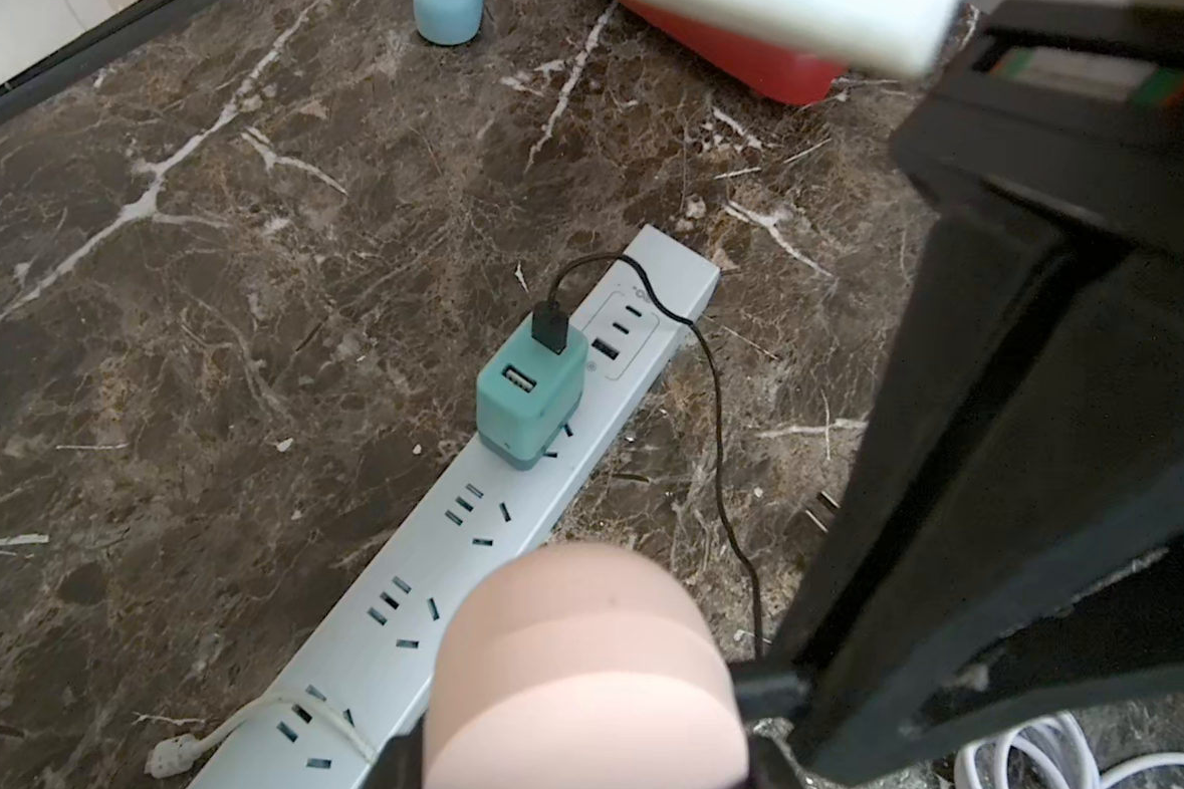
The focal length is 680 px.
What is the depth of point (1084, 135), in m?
0.087
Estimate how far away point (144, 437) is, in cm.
29.0
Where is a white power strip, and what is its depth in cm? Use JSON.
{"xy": [353, 653], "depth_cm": 23.3}
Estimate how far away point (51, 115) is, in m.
0.362
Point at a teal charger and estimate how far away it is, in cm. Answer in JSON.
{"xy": [529, 392], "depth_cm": 23.4}
